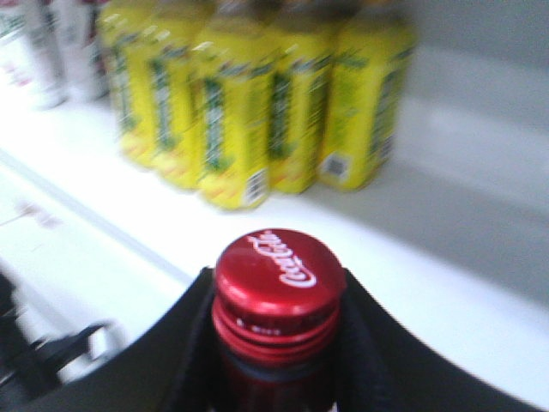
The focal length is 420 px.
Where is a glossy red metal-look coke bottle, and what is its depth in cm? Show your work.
Location: (279, 279)
Endpoints: (212, 317), (337, 325)
Apparent span = √((337 − 212)² + (325 − 317)²) = 125 px
True span ≈ 2.5 cm
Depth = focal length × true span / apparent span = 420 × 2.5 / 125 = 8.4 cm
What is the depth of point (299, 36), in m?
0.376
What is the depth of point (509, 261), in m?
0.400
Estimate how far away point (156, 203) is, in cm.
43.0
